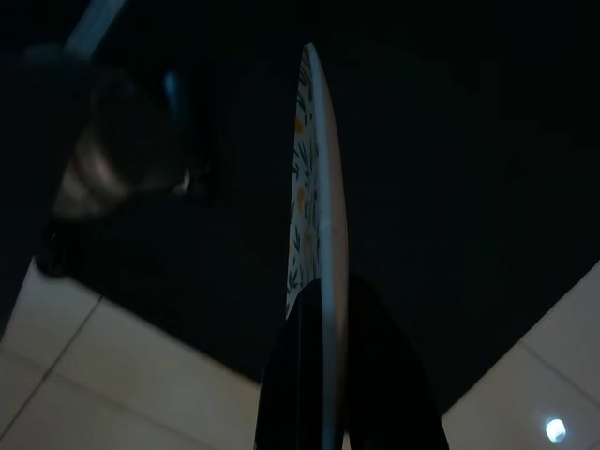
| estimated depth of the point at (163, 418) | 827mm |
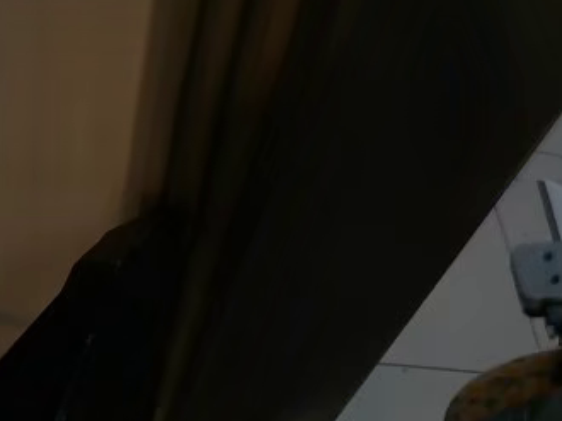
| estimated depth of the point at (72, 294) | 84mm |
